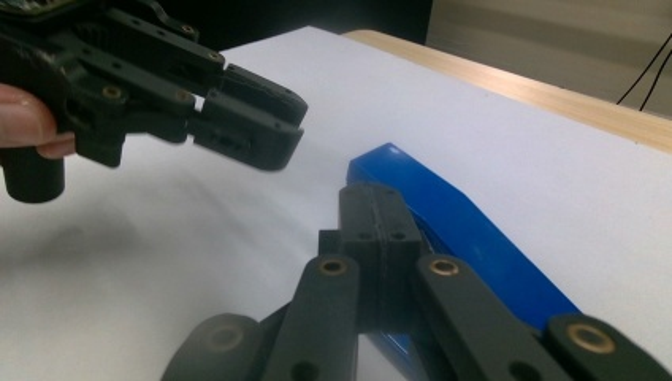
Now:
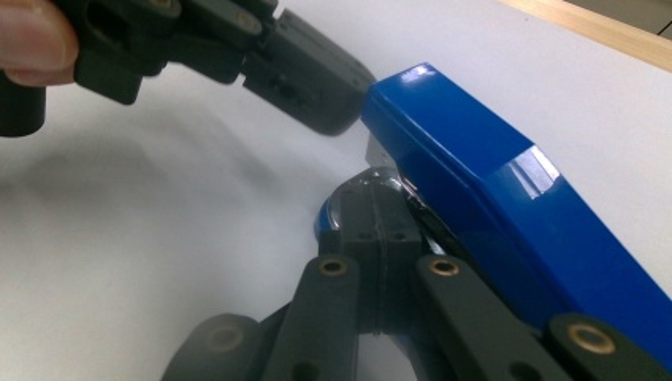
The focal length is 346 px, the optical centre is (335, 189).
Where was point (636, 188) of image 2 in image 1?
[579, 225]
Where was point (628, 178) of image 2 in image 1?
[573, 218]
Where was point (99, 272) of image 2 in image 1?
[148, 316]
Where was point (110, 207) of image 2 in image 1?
[155, 265]
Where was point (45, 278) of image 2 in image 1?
[106, 323]
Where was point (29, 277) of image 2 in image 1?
[94, 322]
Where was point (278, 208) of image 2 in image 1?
[288, 259]
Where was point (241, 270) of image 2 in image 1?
[261, 308]
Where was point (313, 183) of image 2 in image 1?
[316, 237]
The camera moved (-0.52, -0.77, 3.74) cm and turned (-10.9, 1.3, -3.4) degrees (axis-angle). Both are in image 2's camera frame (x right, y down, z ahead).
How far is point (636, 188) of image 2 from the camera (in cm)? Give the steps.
In image 1: (579, 225)
Lens distortion: small
Without the rotation = (579, 225) rotated by (10.9, -1.3, 3.4) degrees = (566, 173)
Shift in x = 566 − 636 = -70 px
Pixels from centre = 566 − 335 = 231 px
Depth = (focal length × move right − pixels from centre × move ahead) / shift = (346 × (-0.52) − 231 × 3.74) / (-70) = (-179.92 − 863.94) / (-70) = -1043.86 / (-70) = 14.9 cm
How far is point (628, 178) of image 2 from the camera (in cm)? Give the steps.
In image 1: (573, 218)
Lens distortion: small
Without the rotation = (573, 218) rotated by (10.9, -1.3, 3.4) degrees = (561, 166)
Shift in x = 561 − 628 = -67 px
Pixels from centre = 561 − 335 = 226 px
Depth = (focal length × move right − pixels from centre × move ahead) / shift = (346 × (-0.52) − 226 × 3.74) / (-67) = (-179.92 − 845.24) / (-67) = -1025.16 / (-67) = 15.3 cm
